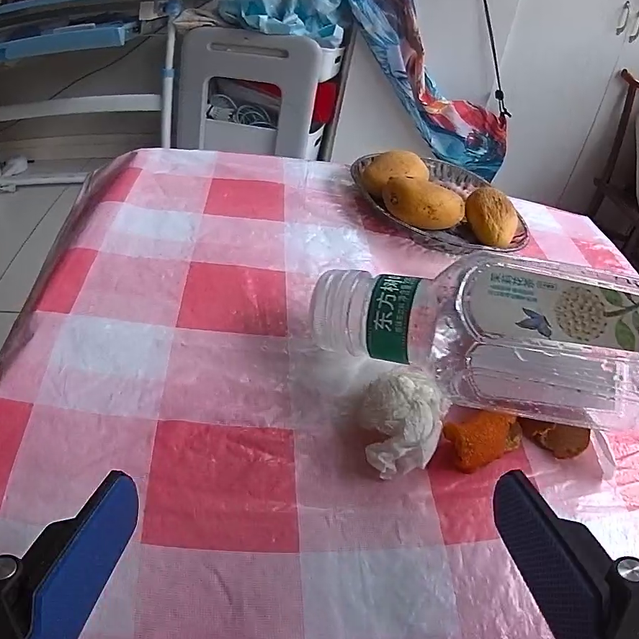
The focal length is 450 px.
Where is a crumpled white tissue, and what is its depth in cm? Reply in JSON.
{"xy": [403, 418], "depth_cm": 16.8}
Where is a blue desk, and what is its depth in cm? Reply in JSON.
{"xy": [42, 34], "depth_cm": 55.3}
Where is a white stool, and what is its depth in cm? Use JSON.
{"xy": [257, 93], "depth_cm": 94.6}
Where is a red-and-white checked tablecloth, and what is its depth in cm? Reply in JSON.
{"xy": [230, 458], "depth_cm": 16.5}
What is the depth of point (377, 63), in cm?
91.7
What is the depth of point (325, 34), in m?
0.826
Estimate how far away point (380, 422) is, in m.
0.172
